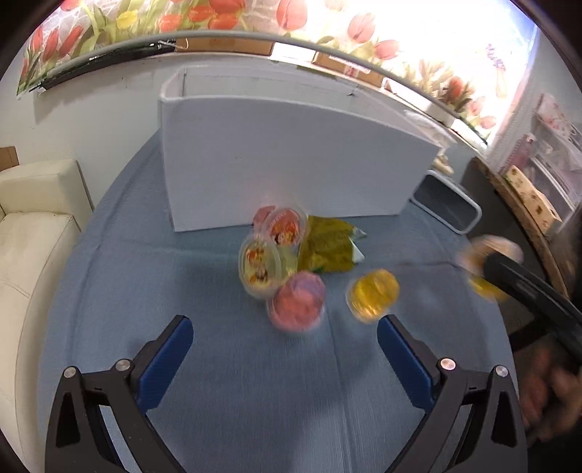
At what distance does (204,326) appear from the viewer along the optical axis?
0.14m

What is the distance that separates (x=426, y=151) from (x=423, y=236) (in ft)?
0.42

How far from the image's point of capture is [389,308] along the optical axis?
0.622ft

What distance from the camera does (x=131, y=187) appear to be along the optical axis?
0.669 feet

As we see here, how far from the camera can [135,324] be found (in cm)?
12.7

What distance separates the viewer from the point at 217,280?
0.548ft

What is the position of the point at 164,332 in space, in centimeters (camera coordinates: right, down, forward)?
(-5.5, 3.6, 8.4)

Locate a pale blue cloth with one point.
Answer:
(254, 381)

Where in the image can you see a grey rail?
(226, 35)

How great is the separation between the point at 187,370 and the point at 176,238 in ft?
0.37

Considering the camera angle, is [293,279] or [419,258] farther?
[419,258]

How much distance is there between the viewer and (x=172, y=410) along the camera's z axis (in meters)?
0.10

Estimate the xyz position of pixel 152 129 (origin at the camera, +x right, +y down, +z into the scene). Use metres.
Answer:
(-0.325, -0.295, 0.409)

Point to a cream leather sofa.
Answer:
[32,233]

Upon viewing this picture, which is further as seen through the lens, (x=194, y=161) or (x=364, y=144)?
(x=364, y=144)

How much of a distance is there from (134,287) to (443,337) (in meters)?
0.29

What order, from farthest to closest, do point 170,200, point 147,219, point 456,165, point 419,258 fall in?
point 456,165 > point 419,258 > point 147,219 > point 170,200

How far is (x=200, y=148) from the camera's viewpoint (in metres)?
0.13

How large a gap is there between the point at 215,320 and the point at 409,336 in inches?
4.84

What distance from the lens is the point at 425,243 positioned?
0.884 ft
